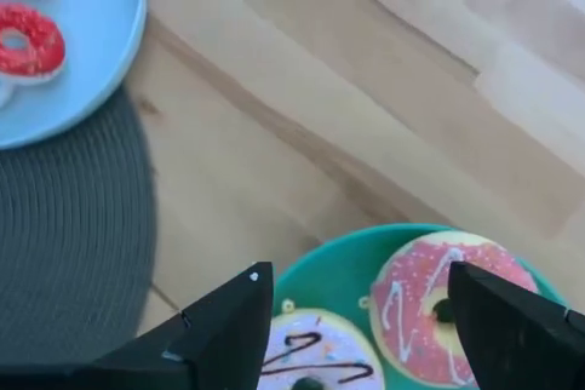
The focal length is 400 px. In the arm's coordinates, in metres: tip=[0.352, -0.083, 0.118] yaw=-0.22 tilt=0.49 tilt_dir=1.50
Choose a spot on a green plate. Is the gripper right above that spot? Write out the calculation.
Green plate: pixel (347, 302)
Spot straight below the gripper: (367, 274)
Offset right in the picture ≈ -0.011 m
Offset up in the picture ≈ -0.016 m
Picture right, in the arm's axes = (cos(yaw), sin(yaw)) = (cos(-0.22), sin(-0.22)) = (0.976, -0.218)
Picture up, in the arm's axes = (-sin(yaw), cos(yaw)) = (0.218, 0.976)
Move = offset right · picture right + offset up · picture up = -0.011 · (0.976, -0.218) + (-0.016) · (0.218, 0.976) = (-0.014, -0.013) m
Goal = tip + move = (0.352, -0.083) + (-0.014, -0.013) = (0.338, -0.096) m
Length of the move = √((-0.014)² + (-0.013)²) = 0.019 m
Lined up (within 0.02 m)? 0.019 < 0.02, so yes
